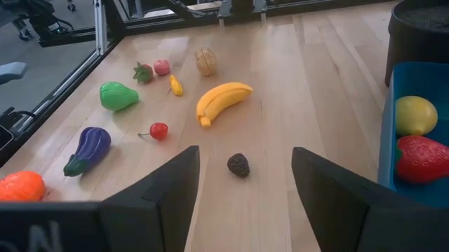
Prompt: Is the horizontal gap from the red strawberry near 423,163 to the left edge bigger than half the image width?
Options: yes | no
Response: yes

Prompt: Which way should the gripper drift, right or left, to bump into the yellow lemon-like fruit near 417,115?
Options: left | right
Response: right

